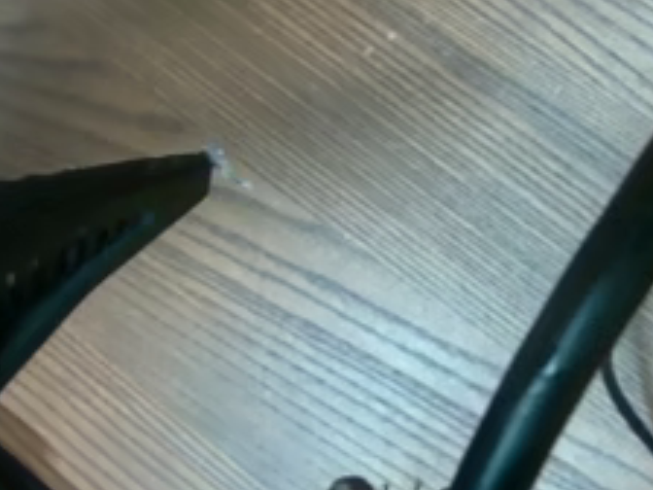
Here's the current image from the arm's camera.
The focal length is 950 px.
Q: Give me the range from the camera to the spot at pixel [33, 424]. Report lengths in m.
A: approximately 0.479 m
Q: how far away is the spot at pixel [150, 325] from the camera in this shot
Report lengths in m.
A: approximately 0.429 m
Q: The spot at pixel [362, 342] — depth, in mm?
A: approximately 382 mm
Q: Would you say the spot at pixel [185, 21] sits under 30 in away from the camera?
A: yes
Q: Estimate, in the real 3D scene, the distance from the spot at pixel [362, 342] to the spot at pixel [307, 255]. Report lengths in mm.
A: approximately 41 mm
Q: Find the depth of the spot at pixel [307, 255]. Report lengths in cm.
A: approximately 38.3 cm
